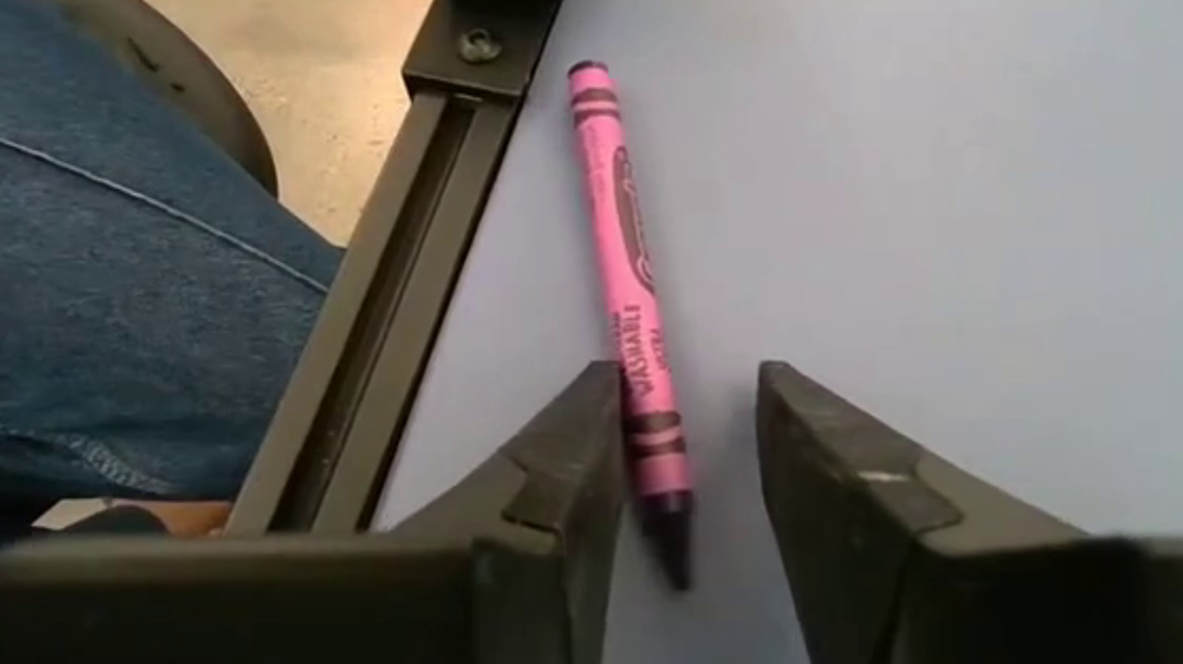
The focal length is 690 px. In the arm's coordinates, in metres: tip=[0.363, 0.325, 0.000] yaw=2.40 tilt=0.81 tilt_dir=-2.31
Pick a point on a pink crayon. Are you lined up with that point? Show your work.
Pink crayon: at (624, 247)
Going straight down, the gripper lands at: (689, 409)
Error right in the picture ≈ -0.011 m
Error up in the picture ≈ 0.025 m
Picture right, in the arm's axes = (cos(yaw), sin(yaw)) = (cos(2.40), sin(2.40)) = (-0.737, 0.675)
Picture up, in the arm's axes = (-sin(yaw), cos(yaw)) = (-0.675, -0.737)
Move = error right × picture right + error up × picture up = -0.011 × (-0.737, 0.675) + 0.025 × (-0.675, -0.737) = (-0.009, -0.026) m
Goal = tip + move = (0.363, 0.325) + (-0.009, -0.026) = (0.354, 0.299) m
Length of the move = √((-0.009)² + (-0.026)²) = 0.028 m
Lined up (within 0.02 m)? 0.028 ≥ 0.02, so no
